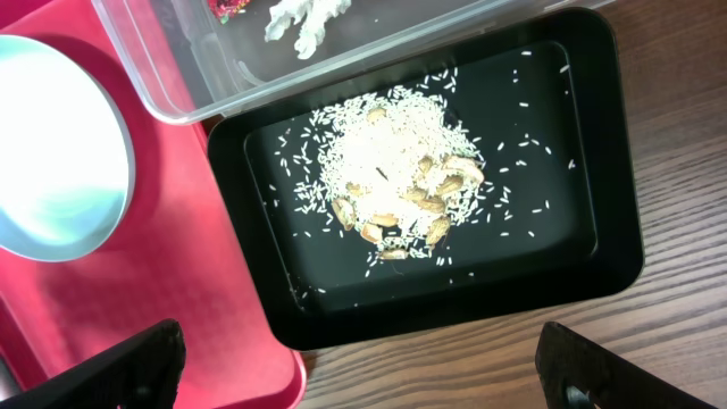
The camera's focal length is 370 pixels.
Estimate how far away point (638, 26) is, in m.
0.242
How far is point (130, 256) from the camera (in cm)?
33.2
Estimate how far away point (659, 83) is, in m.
0.248
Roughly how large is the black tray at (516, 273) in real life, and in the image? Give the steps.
Real size ≈ 27.2 cm
Opposite edges: (244, 255), (627, 140)
Apparent size = √((627 − 244)² + (255 − 140)²) = 400 px
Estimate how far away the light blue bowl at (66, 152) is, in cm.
31.3
